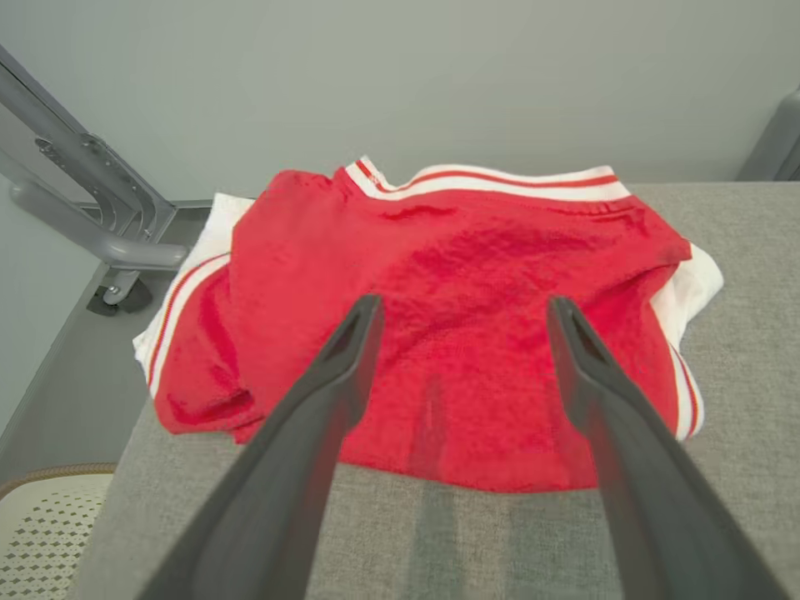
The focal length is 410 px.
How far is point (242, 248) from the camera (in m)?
0.18
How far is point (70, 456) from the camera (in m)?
0.56
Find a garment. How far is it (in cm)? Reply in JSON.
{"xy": [476, 240], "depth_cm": 16.4}
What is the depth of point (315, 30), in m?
0.45
